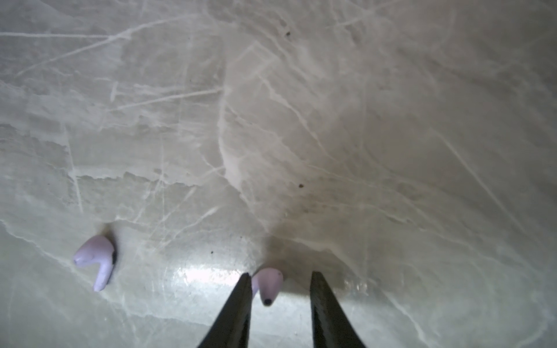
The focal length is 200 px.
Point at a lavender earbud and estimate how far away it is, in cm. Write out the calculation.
Pixel: (95, 251)
Edge pixels: (85, 242), (109, 276)
Size in pixels = sqrt((109 - 85)^2 + (276 - 242)^2) = 42 px
Actual size: about 2.5 cm
Depth = focal length * actual size / size in pixels = 200 * 2.5 / 42 = 11.9 cm
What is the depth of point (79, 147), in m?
0.117
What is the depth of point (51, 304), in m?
0.126
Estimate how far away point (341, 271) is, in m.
0.107
